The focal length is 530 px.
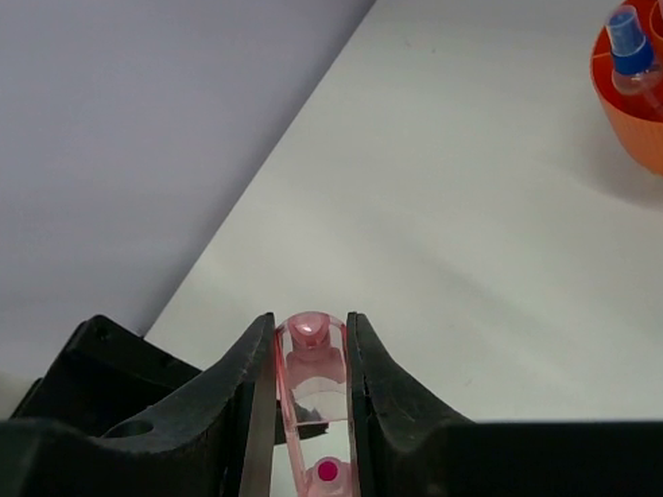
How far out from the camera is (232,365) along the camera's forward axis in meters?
0.103

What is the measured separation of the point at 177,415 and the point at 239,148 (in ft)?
2.425

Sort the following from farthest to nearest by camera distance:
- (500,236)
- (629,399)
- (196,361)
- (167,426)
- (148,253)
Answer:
(148,253) → (196,361) → (500,236) → (629,399) → (167,426)

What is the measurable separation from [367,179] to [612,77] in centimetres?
31.3

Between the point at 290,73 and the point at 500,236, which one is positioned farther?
the point at 290,73

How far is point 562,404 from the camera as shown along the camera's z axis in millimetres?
389

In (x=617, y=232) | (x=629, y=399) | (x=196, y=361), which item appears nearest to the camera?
(x=629, y=399)

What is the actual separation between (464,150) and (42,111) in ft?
1.613

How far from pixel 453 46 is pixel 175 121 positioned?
37.2cm

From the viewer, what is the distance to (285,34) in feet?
2.459

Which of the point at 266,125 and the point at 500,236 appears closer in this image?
the point at 500,236

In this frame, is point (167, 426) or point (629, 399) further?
point (629, 399)

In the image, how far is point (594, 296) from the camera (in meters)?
0.410

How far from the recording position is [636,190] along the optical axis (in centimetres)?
42.6

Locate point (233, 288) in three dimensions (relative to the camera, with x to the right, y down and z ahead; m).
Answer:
(-0.129, 0.053, 0.702)

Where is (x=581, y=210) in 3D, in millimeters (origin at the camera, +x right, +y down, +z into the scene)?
(211, -32, 448)

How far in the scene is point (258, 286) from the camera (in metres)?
0.672

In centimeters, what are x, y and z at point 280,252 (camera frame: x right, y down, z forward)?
(-6.4, 0.5, 67.1)

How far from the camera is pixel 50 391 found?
233mm

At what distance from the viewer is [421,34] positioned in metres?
0.691

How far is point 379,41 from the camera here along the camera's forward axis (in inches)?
29.31

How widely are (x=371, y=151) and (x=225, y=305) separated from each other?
0.892ft

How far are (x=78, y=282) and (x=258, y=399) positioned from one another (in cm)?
73.5
